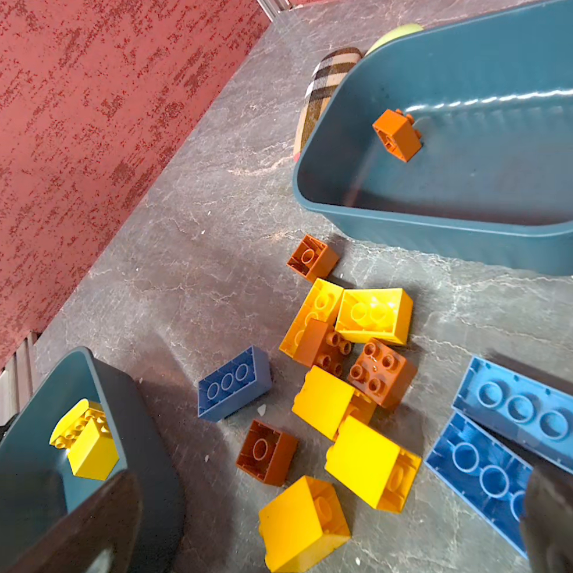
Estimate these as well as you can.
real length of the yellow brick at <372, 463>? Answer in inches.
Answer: Roughly 2.0 inches at its longest.
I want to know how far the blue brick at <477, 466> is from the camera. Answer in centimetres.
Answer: I'd estimate 19.2 centimetres.
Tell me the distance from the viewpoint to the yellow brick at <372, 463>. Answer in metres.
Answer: Approximately 0.214 metres.
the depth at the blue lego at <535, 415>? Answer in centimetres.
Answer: Its depth is about 20.1 centimetres.
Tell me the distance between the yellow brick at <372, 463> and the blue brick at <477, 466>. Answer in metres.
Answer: The distance is about 0.054 metres.
